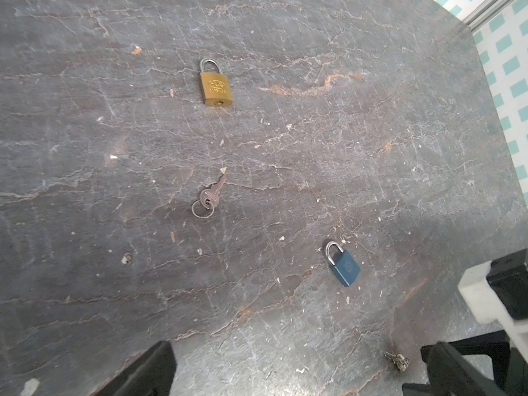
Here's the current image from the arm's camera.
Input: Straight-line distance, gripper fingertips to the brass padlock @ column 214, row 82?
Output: approx. 21.8 cm
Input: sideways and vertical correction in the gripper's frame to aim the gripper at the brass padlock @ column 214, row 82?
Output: 7.1 cm left / 8.2 cm up
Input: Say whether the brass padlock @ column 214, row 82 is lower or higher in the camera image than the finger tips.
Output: higher
